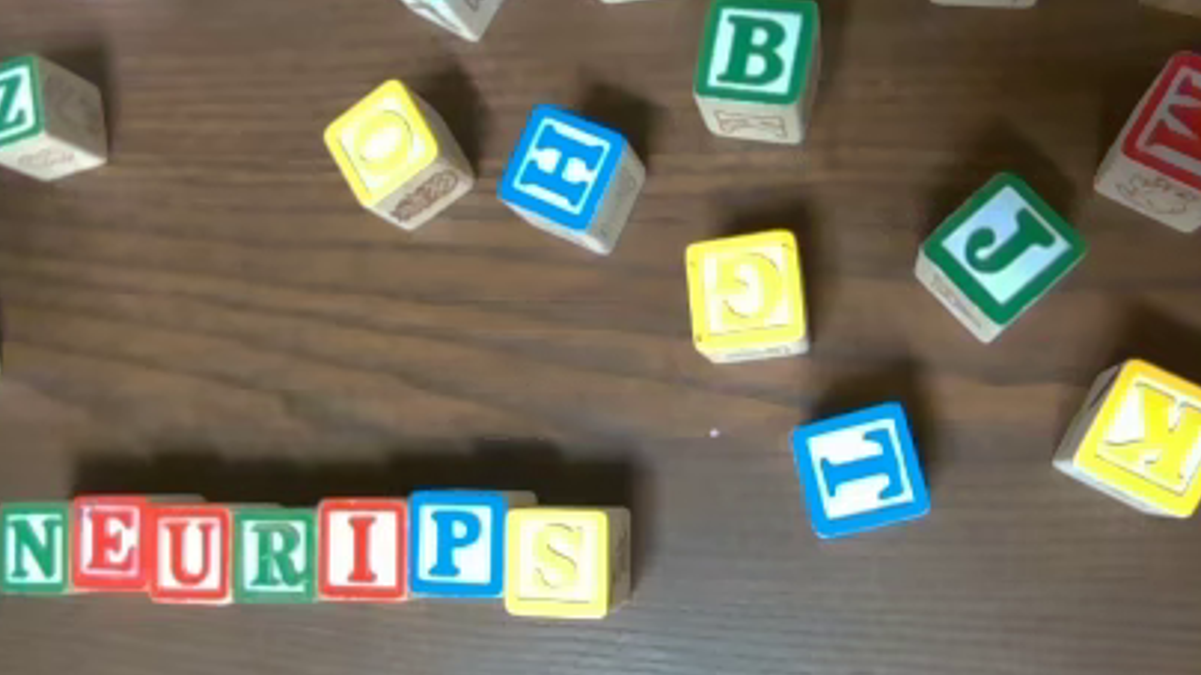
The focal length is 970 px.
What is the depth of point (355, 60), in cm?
32.8
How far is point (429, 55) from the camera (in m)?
0.322
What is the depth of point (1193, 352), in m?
0.261
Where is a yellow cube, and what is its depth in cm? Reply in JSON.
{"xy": [572, 578], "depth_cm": 27.0}
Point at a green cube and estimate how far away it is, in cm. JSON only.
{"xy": [1000, 254], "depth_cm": 24.6}
